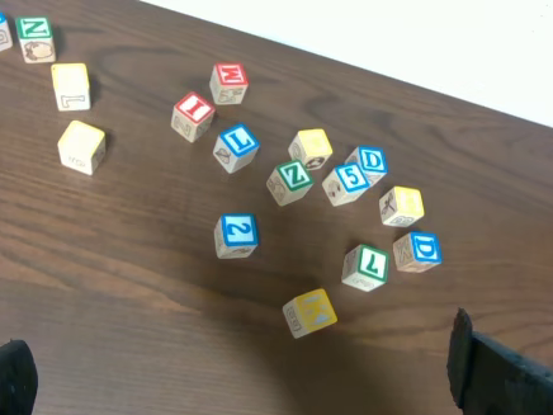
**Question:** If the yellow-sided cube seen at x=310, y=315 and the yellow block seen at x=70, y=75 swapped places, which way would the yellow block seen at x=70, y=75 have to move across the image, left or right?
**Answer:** right

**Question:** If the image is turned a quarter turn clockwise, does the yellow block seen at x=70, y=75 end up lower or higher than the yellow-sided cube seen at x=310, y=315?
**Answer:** higher

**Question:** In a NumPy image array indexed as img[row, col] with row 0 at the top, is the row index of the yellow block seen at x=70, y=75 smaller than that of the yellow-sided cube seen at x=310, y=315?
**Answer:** yes

